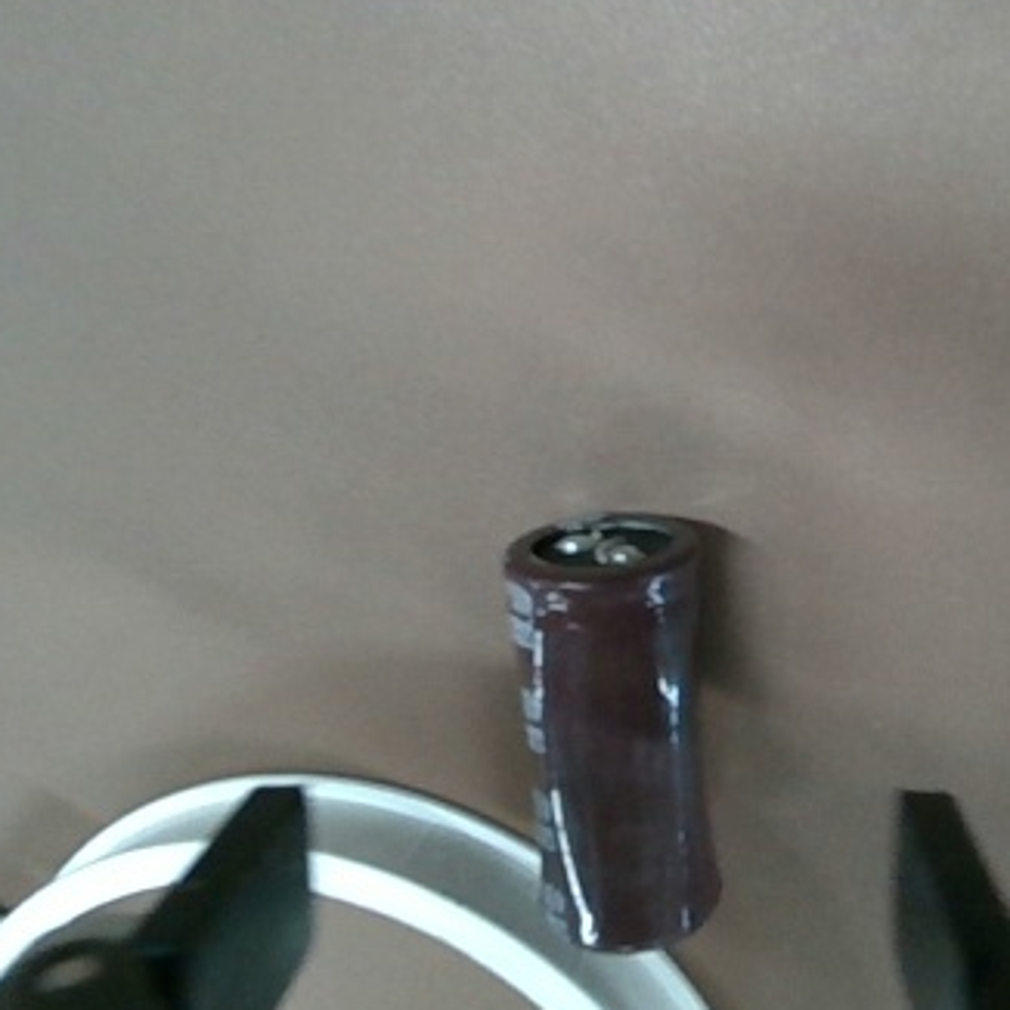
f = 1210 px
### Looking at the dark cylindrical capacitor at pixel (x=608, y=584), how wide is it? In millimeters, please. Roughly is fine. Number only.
25

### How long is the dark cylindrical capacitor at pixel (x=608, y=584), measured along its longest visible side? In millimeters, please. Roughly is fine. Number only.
66

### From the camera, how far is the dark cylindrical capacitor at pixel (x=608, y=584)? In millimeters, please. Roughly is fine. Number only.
173

